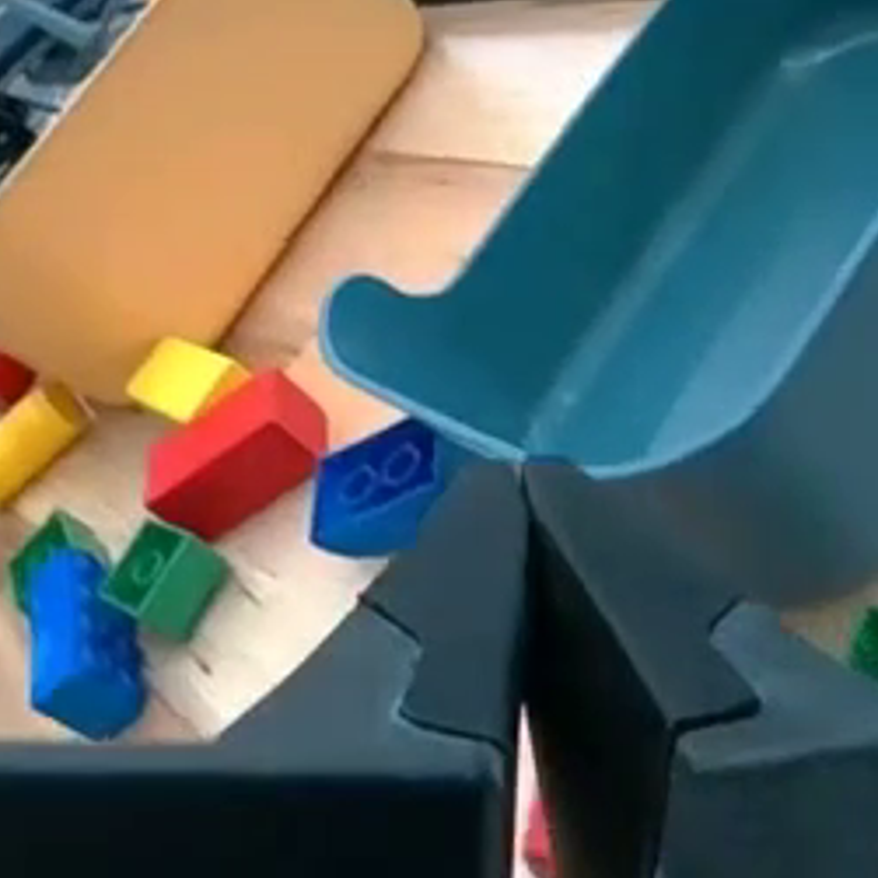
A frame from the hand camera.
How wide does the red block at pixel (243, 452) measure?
1.5 inches.
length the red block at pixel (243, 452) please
2.7 inches.
